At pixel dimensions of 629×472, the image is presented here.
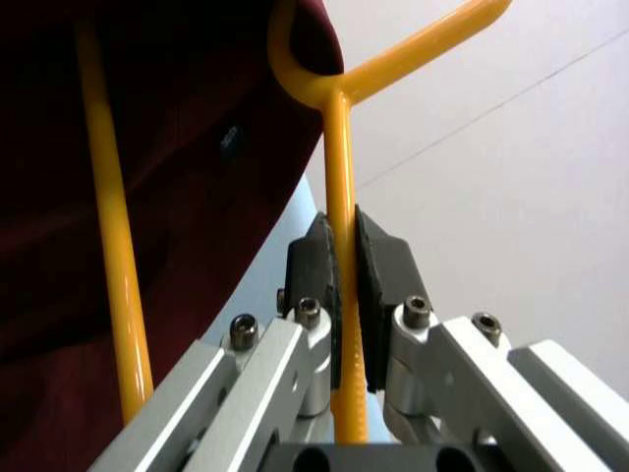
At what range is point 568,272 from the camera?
19.99 inches

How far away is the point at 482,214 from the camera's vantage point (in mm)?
556

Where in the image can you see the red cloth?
[148, 147]

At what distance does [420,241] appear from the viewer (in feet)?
1.877

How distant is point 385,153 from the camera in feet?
2.033

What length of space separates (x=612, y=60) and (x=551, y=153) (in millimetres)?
148

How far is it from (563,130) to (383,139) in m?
0.304

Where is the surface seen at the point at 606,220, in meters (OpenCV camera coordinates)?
(0.473, -0.021, 0.509)

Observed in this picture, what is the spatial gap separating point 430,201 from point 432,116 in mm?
128

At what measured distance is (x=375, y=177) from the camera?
2.016 ft

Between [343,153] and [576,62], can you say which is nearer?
[343,153]

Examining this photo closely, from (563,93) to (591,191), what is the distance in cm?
13.6

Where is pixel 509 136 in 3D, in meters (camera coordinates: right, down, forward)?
(0.353, -0.137, 0.568)

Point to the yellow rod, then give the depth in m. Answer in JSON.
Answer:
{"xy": [339, 157], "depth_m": 0.137}

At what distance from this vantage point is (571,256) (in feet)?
1.678

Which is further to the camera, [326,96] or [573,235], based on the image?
[573,235]

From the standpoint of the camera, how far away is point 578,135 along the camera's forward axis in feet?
1.770

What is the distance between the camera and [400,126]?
2.044 ft
